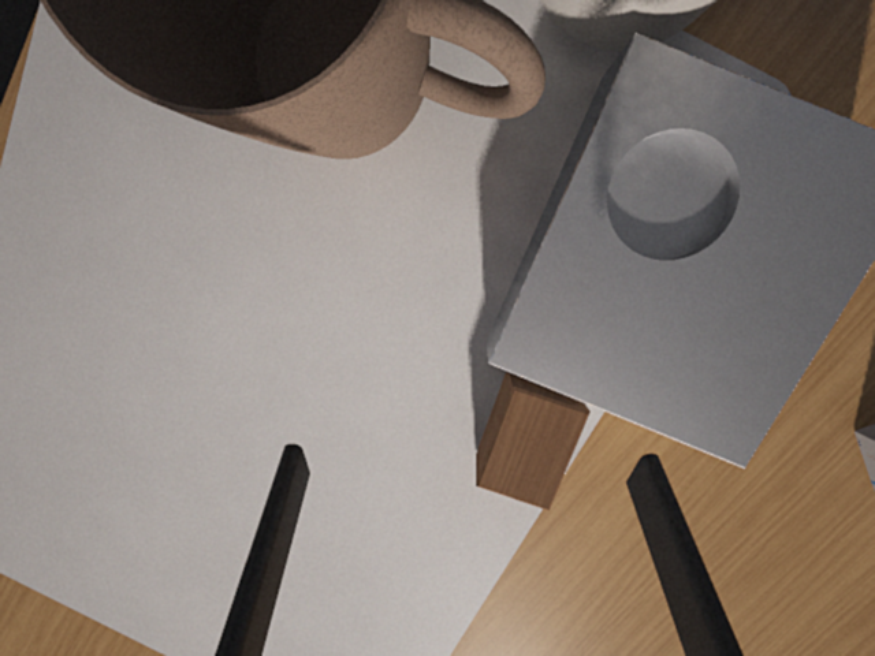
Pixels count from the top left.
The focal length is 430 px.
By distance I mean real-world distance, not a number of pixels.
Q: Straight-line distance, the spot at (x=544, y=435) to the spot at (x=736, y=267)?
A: 8.8 cm
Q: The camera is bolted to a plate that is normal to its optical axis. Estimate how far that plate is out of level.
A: 12°
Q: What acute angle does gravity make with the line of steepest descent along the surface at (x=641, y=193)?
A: 90°
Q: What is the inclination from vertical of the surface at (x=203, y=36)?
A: 6°
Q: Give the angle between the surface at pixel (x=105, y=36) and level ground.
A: 88°
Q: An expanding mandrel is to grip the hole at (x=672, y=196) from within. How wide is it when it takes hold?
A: 4.1 cm
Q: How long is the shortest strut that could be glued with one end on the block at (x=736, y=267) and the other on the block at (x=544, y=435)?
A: 0.4 cm
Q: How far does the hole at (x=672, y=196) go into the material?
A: 0.6 cm
